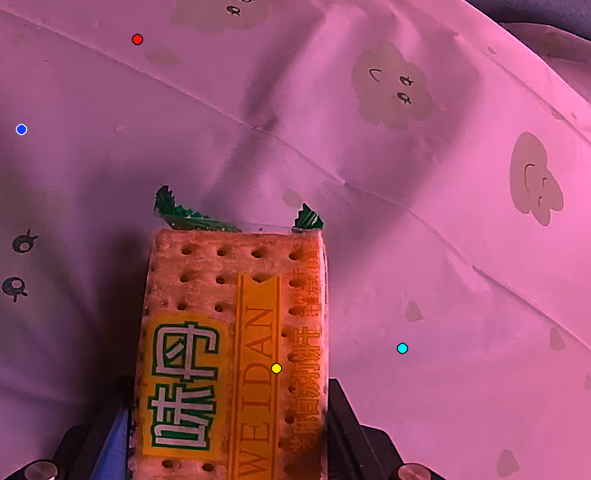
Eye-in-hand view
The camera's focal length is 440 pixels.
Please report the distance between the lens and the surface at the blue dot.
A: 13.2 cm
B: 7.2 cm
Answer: A
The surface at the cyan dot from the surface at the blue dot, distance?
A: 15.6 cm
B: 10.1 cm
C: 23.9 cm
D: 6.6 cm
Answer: A
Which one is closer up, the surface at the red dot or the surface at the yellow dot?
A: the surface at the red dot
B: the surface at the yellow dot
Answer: B
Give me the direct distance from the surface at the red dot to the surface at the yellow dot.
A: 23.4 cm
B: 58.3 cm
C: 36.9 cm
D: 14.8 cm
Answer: D
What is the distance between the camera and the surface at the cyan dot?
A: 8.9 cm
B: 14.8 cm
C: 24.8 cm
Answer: B
